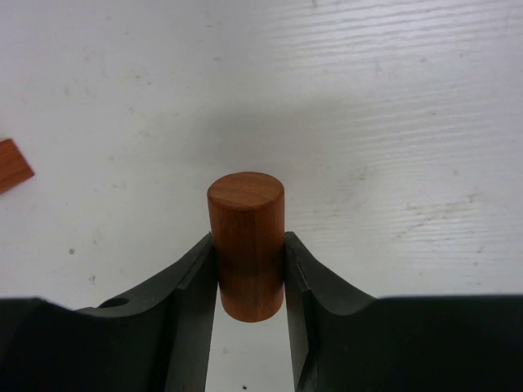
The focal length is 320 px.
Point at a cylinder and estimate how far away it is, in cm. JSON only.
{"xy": [246, 202], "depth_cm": 11.2}
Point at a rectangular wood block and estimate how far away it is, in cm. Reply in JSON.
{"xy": [15, 171], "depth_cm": 22.3}
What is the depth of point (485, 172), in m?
0.18
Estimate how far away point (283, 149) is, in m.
0.20
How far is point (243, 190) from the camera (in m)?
0.12
